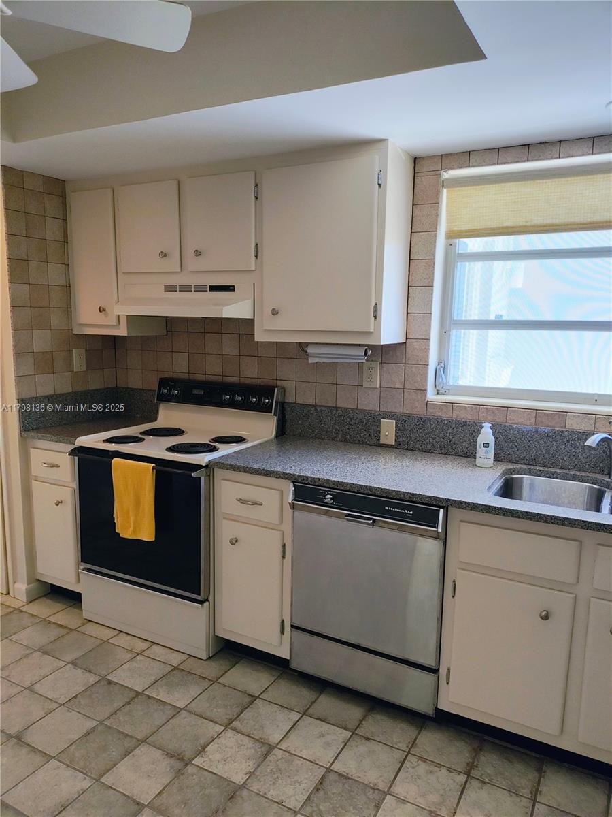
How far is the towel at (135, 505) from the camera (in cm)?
255.4
